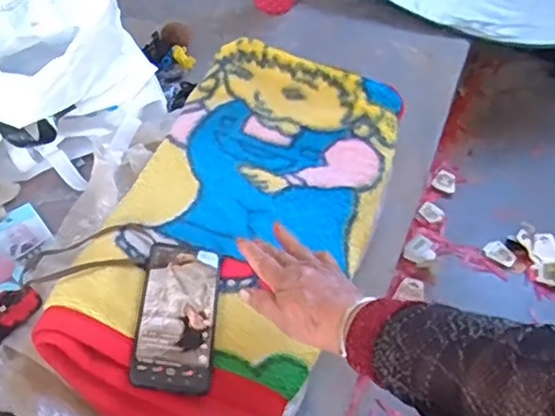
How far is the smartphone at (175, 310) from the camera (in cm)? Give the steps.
Opposite edges: (191, 249), (167, 392)
Real span across the view ~ 14.7 cm
Span in pixels = sqrt((191 - 167)**2 + (392 - 249)**2) = 145 px
Focal length ~ 630 px
Depth = focal length * real span / span in pixels = 630 * 14.7 / 145 = 63.9 cm
